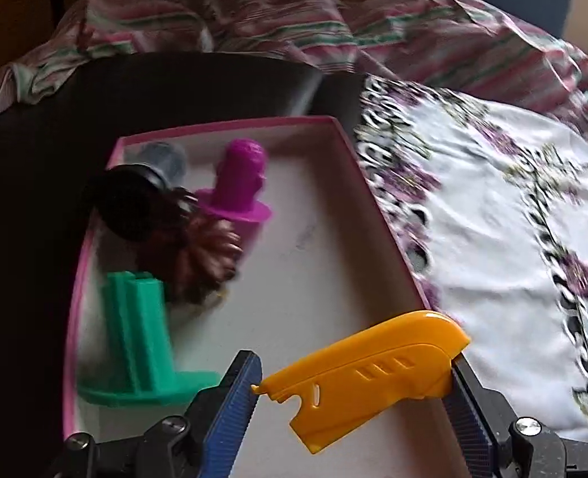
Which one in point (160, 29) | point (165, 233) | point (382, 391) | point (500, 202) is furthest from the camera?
point (160, 29)

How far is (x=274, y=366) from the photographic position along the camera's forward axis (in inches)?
7.17

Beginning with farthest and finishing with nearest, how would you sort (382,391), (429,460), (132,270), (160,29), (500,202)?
(160,29)
(500,202)
(132,270)
(429,460)
(382,391)

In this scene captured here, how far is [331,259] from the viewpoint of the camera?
23.2 cm

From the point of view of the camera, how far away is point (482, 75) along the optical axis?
0.550 meters

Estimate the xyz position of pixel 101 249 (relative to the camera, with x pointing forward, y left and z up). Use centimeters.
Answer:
(21.4, 13.4, -0.5)

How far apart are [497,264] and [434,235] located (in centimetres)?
5.9

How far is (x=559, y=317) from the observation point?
21.7 centimetres

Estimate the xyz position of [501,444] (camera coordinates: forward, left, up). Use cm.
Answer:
(5.6, -4.4, -4.5)

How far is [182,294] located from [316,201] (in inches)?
5.14

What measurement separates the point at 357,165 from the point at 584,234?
0.937 ft

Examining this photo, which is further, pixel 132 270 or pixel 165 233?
pixel 132 270

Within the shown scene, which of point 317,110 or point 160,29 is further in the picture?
point 160,29

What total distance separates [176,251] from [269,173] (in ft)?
0.413

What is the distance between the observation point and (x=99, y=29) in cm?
50.6

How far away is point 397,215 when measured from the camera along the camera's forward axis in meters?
0.269

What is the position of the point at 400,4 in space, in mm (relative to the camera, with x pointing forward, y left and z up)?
(623, -212, 533)

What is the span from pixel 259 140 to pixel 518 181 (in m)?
0.287

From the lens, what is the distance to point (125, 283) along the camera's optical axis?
0.466ft

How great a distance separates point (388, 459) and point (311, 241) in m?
0.149

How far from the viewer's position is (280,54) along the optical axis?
0.533 meters

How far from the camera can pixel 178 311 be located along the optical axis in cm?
20.1

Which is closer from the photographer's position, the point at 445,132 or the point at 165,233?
the point at 165,233
